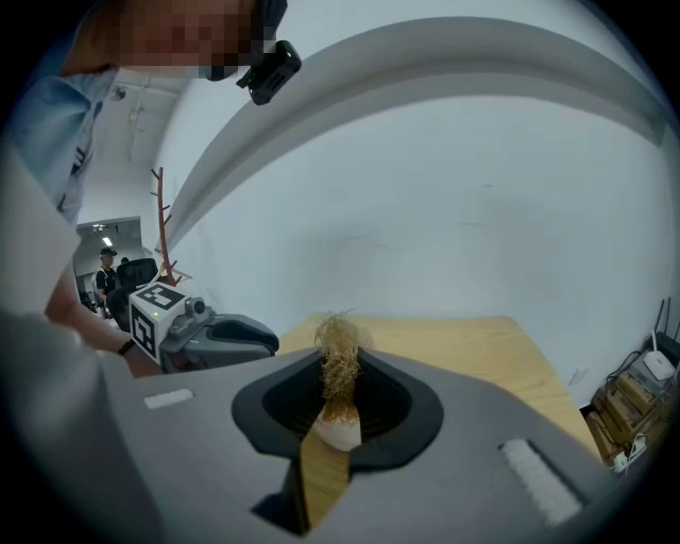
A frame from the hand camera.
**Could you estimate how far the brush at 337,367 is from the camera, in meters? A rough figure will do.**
0.08 m

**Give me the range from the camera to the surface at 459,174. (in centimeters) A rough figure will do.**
29 cm

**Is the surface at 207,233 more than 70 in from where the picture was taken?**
no

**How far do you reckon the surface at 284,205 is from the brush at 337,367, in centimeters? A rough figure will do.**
55 cm

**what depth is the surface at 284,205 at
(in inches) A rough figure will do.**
20 in

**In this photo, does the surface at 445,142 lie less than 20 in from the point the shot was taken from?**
yes

